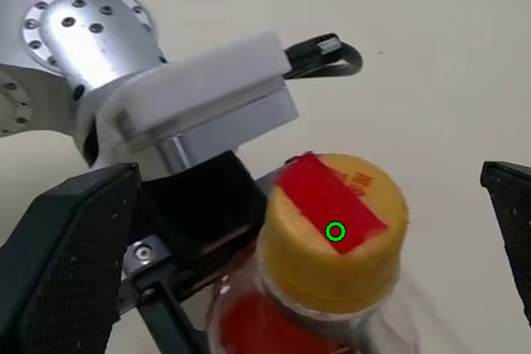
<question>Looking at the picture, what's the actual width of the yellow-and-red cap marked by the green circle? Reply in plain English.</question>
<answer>The true width of the yellow-and-red cap marked by the green circle is 2.7 cm.</answer>
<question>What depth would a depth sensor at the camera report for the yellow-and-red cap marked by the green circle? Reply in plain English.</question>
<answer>Looking through the camera, the yellow-and-red cap marked by the green circle is about 10.0 cm away.</answer>
